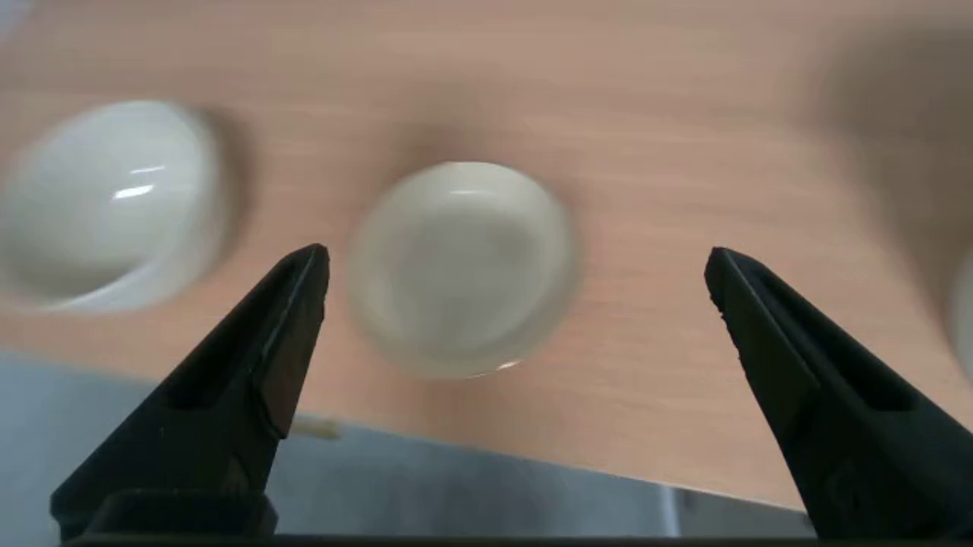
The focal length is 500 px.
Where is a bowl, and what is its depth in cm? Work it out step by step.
Position in the image: (464, 251)
Edge pixels: (350, 270), (576, 270)
Apparent span = 576 - 350 = 226 px
Physical span ≈ 15.2 cm
Distance = focal length × physical span / apparent span = 500 × 15.2 / 226 = 33.6 cm
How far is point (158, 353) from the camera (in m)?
0.376
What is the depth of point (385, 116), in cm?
41.5
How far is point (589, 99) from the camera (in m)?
0.387
